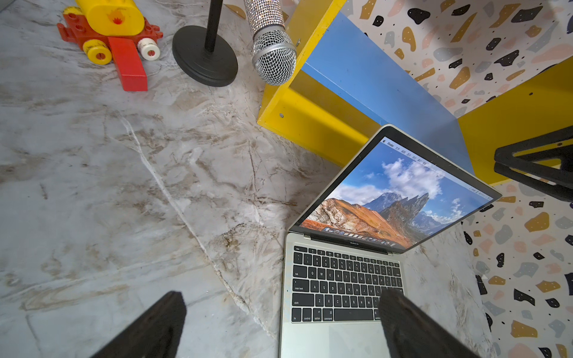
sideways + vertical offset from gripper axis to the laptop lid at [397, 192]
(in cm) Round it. You'd move 16 centimeters to the right and 5 centimeters down.
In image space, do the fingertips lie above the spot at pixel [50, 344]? Yes.
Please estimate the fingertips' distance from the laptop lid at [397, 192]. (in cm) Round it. That's about 25 centimeters.
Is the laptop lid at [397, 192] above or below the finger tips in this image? In the image, the laptop lid at [397, 192] is above the finger tips.
